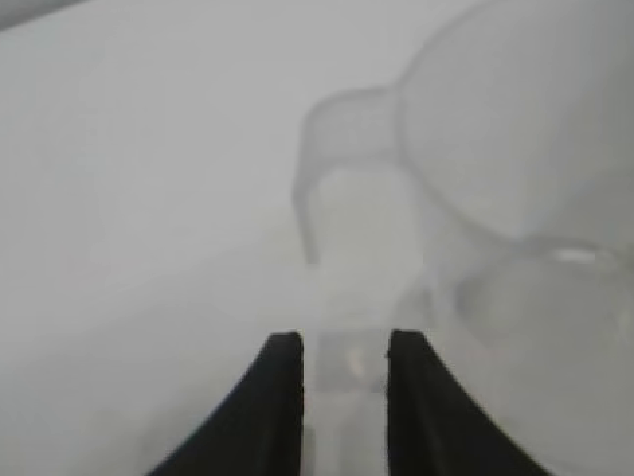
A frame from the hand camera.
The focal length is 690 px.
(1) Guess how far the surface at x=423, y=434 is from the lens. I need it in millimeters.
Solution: 87
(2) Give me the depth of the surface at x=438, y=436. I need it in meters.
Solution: 0.09
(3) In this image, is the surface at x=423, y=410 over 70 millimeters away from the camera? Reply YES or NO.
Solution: YES.
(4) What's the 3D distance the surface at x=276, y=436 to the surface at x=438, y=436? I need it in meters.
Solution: 0.02
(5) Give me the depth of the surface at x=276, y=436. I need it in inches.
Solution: 4
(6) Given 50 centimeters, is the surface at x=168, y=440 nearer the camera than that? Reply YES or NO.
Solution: YES.
